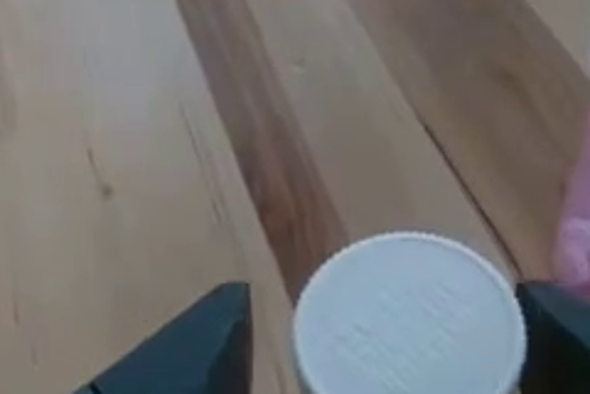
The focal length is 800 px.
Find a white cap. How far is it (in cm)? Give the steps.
Pixel: (406, 313)
Endpoints: (293, 344), (524, 344)
Size in pixels = 524 - 293 = 231 px
Real size: about 2.5 cm
Distance from the camera = focal length * real size / size in pixels = 800 * 2.5 / 231 = 8.7 cm
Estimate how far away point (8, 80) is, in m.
0.211
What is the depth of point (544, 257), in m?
0.164
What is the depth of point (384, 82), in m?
0.200
